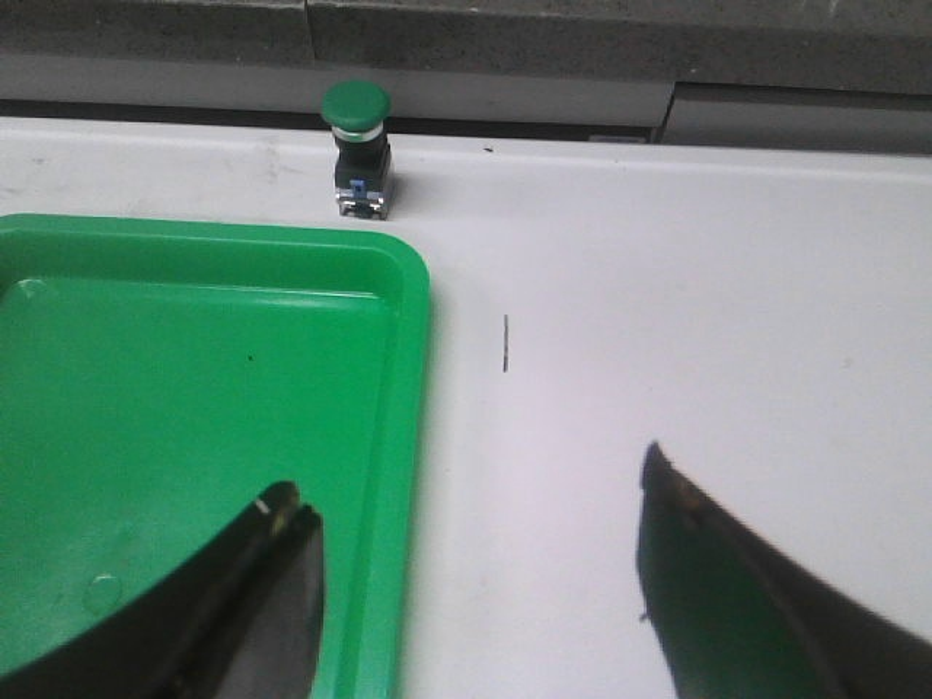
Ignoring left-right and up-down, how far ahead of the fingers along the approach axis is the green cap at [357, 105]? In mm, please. Approximately 309 mm.
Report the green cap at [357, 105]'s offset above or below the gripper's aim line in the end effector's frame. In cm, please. 4.9 cm up.
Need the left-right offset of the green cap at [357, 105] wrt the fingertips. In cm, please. 6.2 cm to the left.
